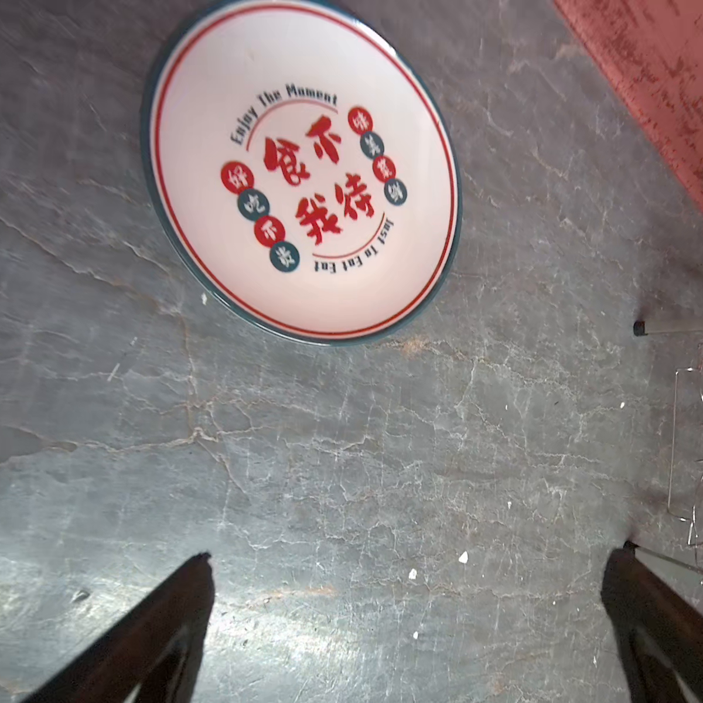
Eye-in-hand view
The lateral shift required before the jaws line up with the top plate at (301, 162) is 69 millimetres left.
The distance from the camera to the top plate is 254 millimetres.
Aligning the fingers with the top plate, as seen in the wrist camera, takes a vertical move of 73 millimetres up.
